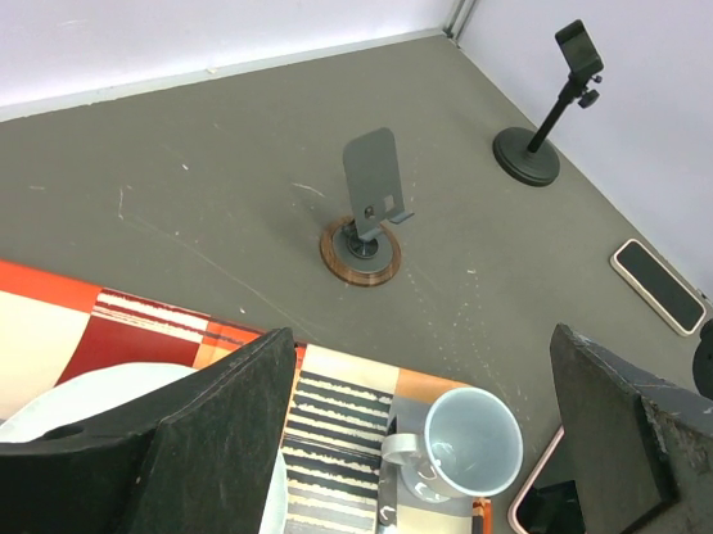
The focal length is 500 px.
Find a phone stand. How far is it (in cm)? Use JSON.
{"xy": [361, 256], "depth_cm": 55.8}
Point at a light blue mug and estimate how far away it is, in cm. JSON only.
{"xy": [466, 455], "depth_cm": 44.9}
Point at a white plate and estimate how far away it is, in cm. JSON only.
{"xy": [98, 390], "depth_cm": 37.3}
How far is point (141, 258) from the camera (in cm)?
47.7
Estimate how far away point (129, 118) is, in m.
0.558
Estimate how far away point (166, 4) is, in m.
0.557
